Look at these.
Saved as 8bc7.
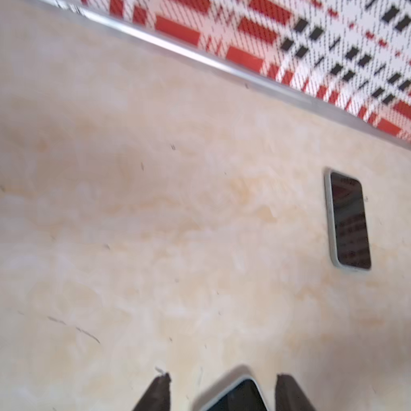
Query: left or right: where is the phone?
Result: right
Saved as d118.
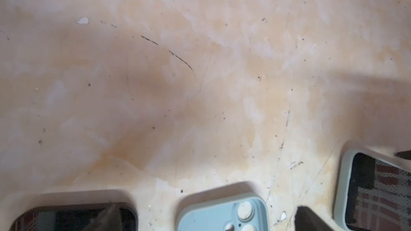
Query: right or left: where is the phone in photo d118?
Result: right
